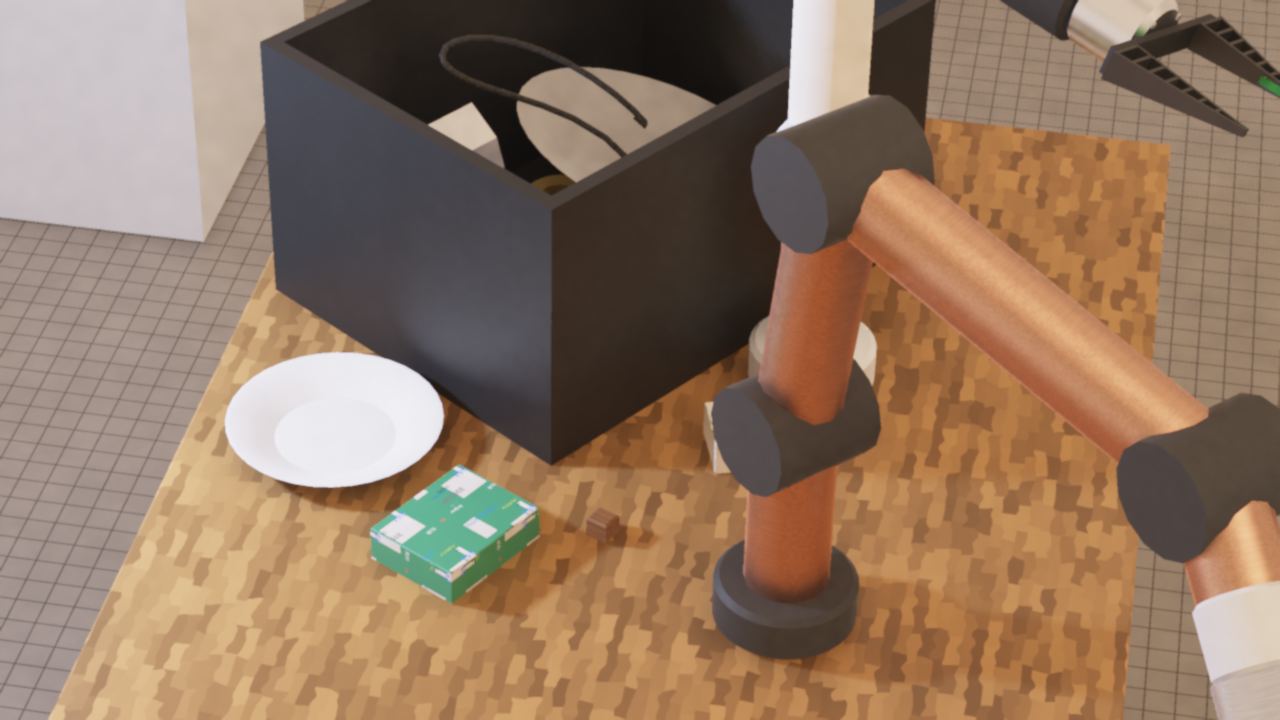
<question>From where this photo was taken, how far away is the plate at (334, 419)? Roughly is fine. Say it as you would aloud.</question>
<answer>Seven feet.</answer>
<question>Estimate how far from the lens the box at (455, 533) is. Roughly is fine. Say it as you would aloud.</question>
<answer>Seven feet.</answer>
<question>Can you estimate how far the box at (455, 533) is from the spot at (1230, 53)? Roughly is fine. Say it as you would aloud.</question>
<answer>Two feet.</answer>
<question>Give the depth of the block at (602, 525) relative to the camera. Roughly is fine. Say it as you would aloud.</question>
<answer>Seven feet.</answer>
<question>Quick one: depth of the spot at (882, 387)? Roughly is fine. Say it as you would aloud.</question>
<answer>Eight feet.</answer>
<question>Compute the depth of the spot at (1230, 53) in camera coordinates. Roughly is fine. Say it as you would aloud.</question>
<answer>Seven feet.</answer>
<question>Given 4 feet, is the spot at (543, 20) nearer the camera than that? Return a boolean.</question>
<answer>False</answer>
